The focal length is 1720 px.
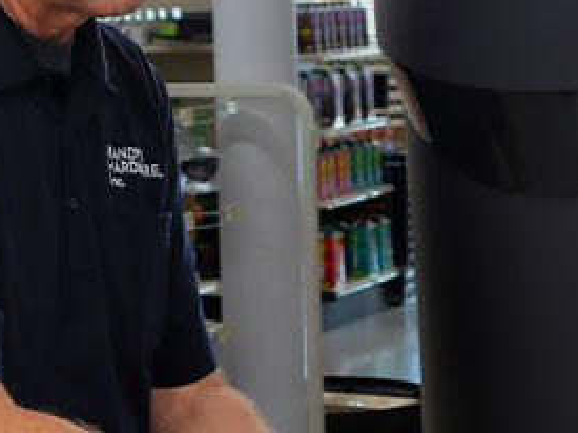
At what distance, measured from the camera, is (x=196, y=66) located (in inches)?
258

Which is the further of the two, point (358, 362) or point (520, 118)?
point (358, 362)

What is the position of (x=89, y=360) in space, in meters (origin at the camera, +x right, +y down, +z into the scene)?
(-0.17, 0.12, 1.45)

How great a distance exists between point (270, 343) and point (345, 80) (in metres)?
4.34

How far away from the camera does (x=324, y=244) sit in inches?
311

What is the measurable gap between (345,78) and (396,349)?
1266mm

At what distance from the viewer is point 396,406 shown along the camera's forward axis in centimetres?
363

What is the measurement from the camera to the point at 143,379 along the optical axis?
5.07 feet

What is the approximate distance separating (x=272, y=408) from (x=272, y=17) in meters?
0.81

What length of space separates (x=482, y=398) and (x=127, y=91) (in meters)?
0.49

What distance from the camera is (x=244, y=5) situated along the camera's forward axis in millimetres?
3538

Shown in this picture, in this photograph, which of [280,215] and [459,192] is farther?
[280,215]

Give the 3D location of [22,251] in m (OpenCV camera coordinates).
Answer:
(-0.21, 0.03, 1.39)

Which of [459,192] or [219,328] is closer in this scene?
[459,192]

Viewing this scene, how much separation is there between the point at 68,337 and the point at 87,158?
153 mm

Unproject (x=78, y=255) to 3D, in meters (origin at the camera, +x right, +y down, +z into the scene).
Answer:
(-0.17, 0.03, 1.44)

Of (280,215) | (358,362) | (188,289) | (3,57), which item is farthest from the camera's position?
(358,362)

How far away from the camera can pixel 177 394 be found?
166 cm

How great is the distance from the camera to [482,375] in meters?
1.74

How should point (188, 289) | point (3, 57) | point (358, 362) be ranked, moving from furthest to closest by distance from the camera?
point (358, 362), point (188, 289), point (3, 57)

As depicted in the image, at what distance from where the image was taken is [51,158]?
1.43 metres

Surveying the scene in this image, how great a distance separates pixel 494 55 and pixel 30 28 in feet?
1.51

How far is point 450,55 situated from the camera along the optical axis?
1.69 m
